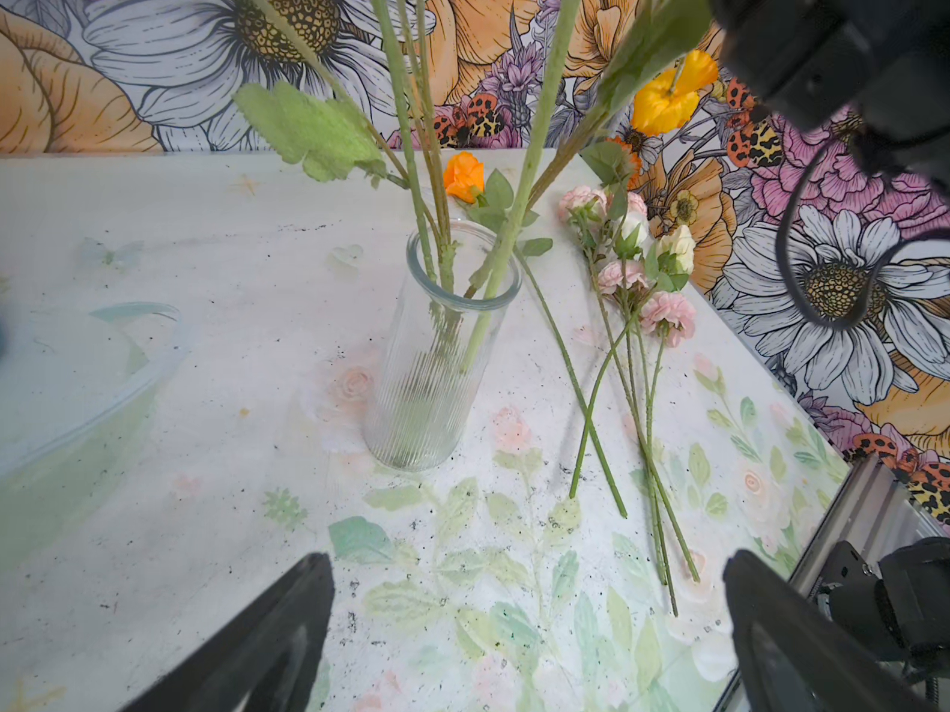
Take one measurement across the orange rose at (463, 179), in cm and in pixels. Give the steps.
True size ≈ 5.6 cm
Endpoints: (456, 196), (474, 157)
Size in the image = √((474 - 456)² + (196 - 157)²) = 43 px
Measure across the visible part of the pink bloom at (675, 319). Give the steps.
True size ≈ 7.5 cm
Endpoints: (647, 302), (694, 332)
Size in the image = √((694 - 647)² + (332 - 302)²) = 56 px
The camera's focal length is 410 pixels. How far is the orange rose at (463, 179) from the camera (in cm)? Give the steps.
Distance = focal length · true size / size in the image = 410 · 5.6 / 43 = 53.4 cm
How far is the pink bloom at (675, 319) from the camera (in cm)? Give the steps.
Distance = focal length · true size / size in the image = 410 · 7.5 / 56 = 54.9 cm
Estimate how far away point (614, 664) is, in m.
0.33
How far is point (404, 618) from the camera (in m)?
0.29
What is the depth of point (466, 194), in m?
0.57
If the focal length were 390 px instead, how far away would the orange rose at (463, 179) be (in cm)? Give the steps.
Distance = focal length · true size / size in the image = 390 · 5.6 / 43 = 50.8 cm
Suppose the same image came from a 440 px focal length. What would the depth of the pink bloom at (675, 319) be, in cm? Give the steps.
Distance = focal length · true size / size in the image = 440 · 7.5 / 56 = 58.9 cm
